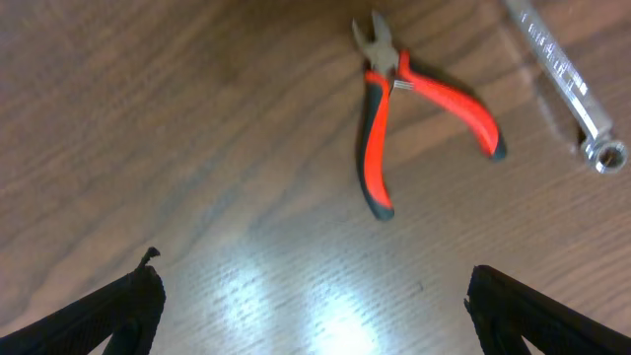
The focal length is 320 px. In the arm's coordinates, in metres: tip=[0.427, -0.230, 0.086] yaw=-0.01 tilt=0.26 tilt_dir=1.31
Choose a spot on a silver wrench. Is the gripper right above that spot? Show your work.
Silver wrench: pixel (605, 153)
Spot straight below the gripper: (302, 207)
Offset right in the image: about 0.176 m
Offset up in the image: about 0.033 m
Image right, in the arm's axes = (cos(yaw), sin(yaw)) = (cos(-0.01), sin(-0.01)) = (1.000, -0.010)
Image up, in the arm's axes = (-sin(yaw), cos(yaw)) = (0.010, 1.000)
Move = offset right * image right + offset up * image up = 0.176 * (1.000, -0.010) + 0.033 * (0.010, 1.000) = (0.176, 0.031) m
Goal = tip + move = (0.427, -0.230) + (0.176, 0.031) = (0.603, -0.199) m
Length of the move = sqrt(0.176^2 + 0.031^2) = 0.179 m
Lined up (within 0.02 m)? 0.179 >= 0.02, so no
